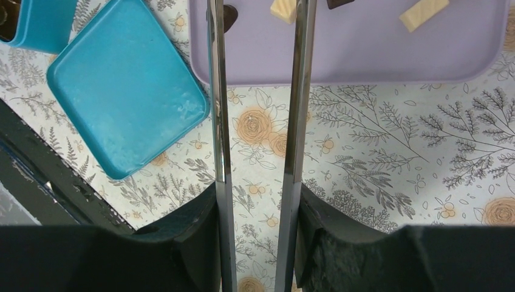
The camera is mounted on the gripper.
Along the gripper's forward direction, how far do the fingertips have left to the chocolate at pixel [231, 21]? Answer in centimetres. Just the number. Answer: 21.2
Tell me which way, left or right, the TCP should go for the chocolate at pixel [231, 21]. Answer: left
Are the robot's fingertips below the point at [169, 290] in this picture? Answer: no
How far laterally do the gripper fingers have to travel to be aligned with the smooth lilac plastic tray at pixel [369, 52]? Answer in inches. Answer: right 4.4
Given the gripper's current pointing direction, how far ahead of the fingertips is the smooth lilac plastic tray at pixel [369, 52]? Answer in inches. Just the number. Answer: 6.5
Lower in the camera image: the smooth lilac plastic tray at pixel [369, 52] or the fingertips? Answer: the fingertips
